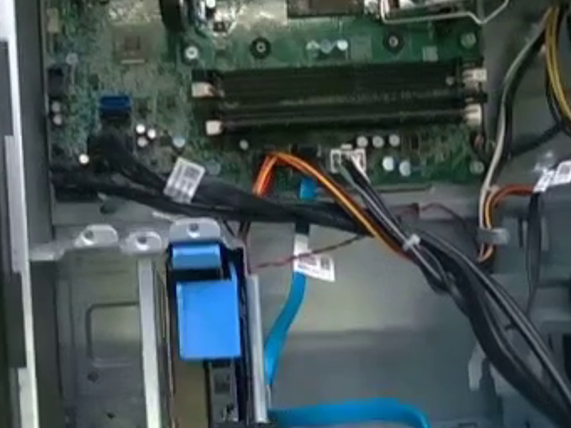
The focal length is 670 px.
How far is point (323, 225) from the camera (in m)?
0.327
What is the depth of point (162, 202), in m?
0.316
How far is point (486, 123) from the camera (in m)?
0.378
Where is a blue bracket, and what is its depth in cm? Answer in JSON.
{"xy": [204, 277], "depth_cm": 23.8}
